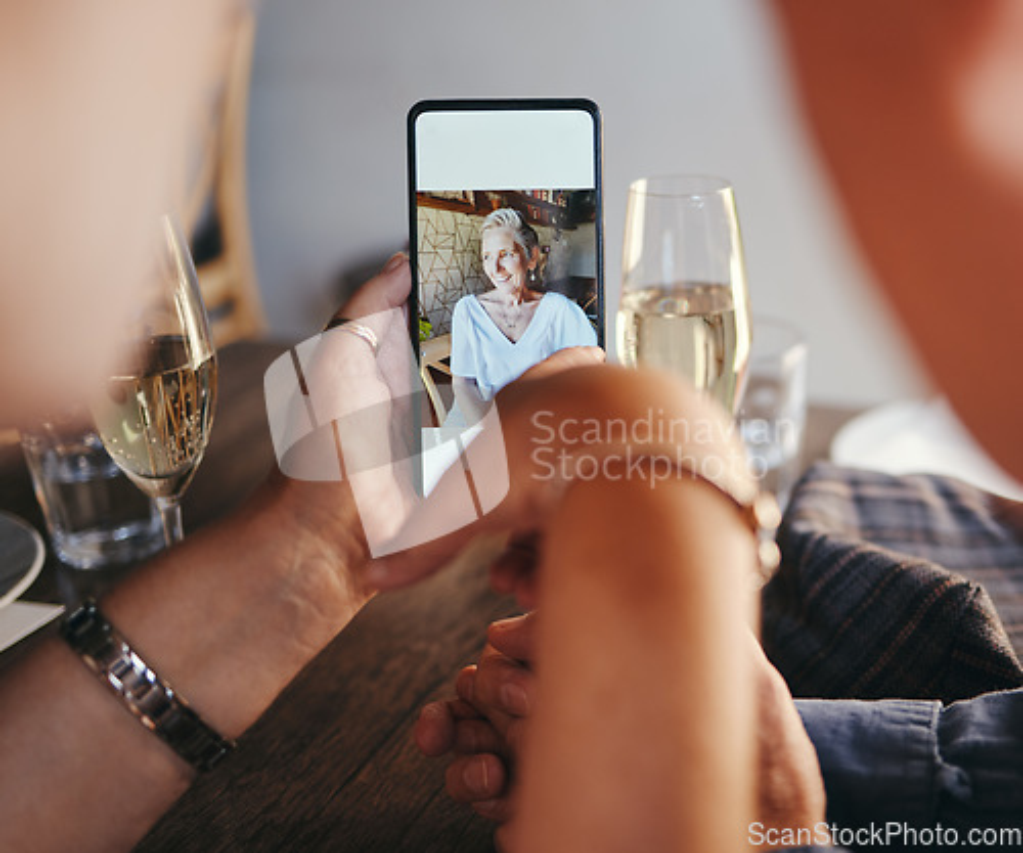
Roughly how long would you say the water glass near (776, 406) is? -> about 3.9 inches
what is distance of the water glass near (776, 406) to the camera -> about 32.6 inches
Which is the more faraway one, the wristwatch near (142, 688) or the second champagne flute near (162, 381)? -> the second champagne flute
